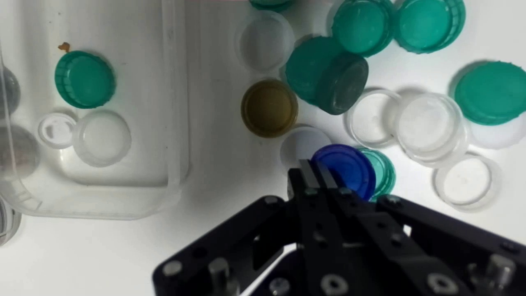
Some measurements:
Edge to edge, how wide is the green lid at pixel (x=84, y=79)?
4.3 cm or so.
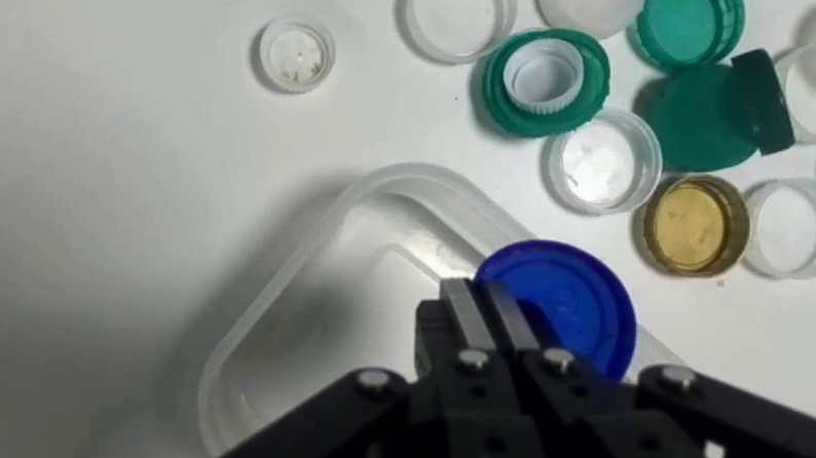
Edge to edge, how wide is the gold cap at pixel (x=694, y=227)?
4.1 cm or so.
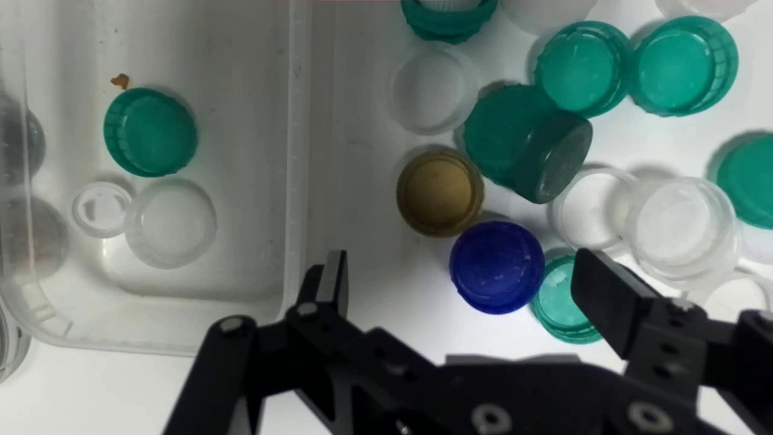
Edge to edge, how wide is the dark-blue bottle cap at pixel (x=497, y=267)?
4.3 cm or so.
